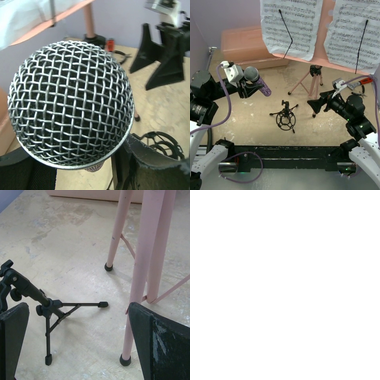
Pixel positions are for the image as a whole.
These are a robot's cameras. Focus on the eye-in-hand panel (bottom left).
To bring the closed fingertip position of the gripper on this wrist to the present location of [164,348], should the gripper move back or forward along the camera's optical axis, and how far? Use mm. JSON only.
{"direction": "back", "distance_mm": 58}

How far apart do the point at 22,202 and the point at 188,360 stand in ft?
2.536

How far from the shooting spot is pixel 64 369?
0.338 meters

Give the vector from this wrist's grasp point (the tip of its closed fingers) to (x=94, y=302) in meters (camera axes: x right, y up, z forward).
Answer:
(0.013, -0.021, 0.220)

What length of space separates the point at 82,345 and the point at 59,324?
0.239 feet

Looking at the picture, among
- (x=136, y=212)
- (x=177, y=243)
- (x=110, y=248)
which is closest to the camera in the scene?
(x=110, y=248)

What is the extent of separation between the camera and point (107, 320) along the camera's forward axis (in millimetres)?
366

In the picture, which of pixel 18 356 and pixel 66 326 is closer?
pixel 18 356

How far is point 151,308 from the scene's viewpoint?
356 mm

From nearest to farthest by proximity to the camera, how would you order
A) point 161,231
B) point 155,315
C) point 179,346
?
point 179,346, point 155,315, point 161,231

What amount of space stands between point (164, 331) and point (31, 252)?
1.658 ft

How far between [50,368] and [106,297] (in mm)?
190

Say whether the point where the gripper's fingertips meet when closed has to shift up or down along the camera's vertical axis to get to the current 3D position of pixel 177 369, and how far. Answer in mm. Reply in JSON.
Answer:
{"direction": "down", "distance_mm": 20}

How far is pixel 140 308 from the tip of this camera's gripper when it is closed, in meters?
0.051

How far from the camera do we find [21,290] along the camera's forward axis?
0.245 m

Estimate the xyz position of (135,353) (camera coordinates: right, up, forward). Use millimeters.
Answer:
(74, -128, 324)

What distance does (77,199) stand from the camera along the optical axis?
1.929 feet

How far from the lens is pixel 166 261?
1.316 ft

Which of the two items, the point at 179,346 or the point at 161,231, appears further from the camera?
the point at 161,231

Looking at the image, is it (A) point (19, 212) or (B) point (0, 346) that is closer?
(B) point (0, 346)

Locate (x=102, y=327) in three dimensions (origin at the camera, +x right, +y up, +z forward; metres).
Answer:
(0.015, -0.088, 0.362)

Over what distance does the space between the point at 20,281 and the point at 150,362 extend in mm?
198

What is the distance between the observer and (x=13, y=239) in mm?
572

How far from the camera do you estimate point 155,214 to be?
127 mm

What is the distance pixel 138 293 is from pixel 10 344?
0.125 m

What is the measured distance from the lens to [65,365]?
0.340 metres

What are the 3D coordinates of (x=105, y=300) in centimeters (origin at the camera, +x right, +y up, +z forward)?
(2.2, -3.5, 38.9)
